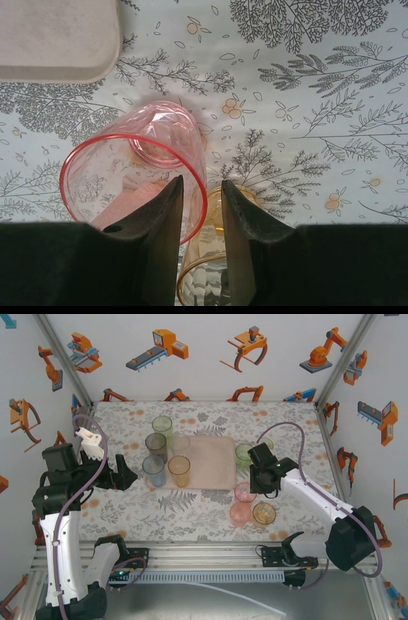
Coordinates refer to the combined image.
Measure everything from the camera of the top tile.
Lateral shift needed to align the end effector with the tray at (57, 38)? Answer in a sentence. To be in line with the tray at (57, 38), the fingertips should slide 10.7 cm left.
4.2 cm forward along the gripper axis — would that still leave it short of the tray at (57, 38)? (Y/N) Y.
